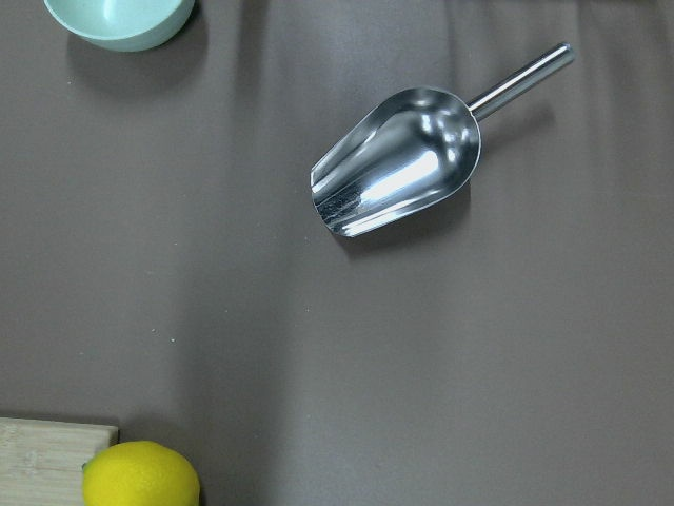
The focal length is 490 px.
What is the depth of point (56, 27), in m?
0.47
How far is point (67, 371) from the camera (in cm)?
41.4
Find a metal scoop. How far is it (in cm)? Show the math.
Pixel: (411, 153)
Opposite edges: (424, 88), (468, 177)
Apparent size = √((468 − 424)² + (177 − 88)²) = 99 px
Physical size ≈ 8.2 cm
Distance = focal length × physical size / apparent size = 490 × 8.2 / 99 = 40.6 cm
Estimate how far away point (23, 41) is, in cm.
46.4
